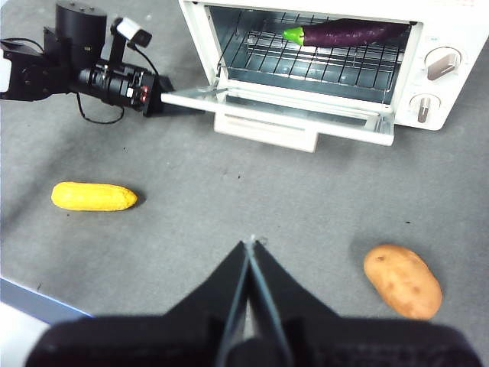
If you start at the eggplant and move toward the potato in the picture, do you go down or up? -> Down
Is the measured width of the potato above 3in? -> Nope
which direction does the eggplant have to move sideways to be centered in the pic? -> Left
